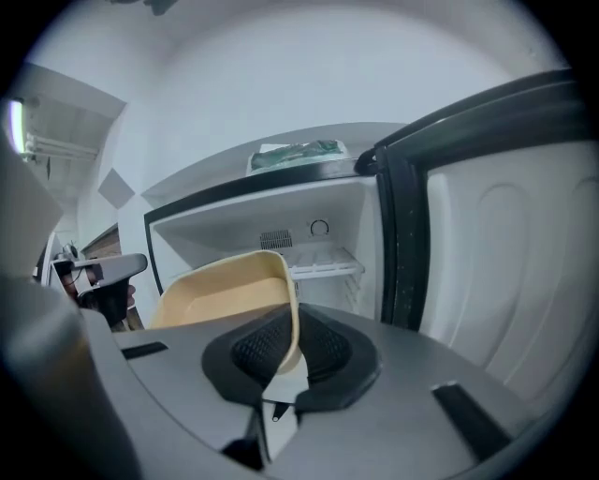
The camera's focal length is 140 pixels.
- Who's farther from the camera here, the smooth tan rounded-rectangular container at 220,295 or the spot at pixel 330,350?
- The smooth tan rounded-rectangular container at 220,295.
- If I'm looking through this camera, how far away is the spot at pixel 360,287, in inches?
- ~8.3 in.
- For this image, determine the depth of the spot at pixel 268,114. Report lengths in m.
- ~0.393 m.
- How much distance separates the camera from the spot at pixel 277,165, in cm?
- ~19.7 cm.
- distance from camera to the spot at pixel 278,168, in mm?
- ~192 mm.
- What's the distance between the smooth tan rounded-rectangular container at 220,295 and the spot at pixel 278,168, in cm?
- ~18.8 cm.
